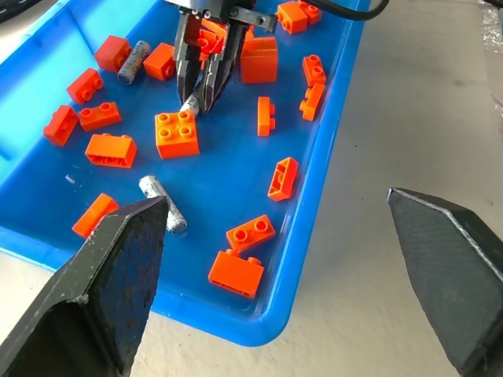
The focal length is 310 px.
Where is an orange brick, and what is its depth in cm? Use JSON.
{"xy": [175, 129], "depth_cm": 23.1}
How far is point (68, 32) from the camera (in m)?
0.245
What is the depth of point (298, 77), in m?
0.278
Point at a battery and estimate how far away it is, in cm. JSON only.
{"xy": [134, 63], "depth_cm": 27.2}
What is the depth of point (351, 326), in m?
0.190
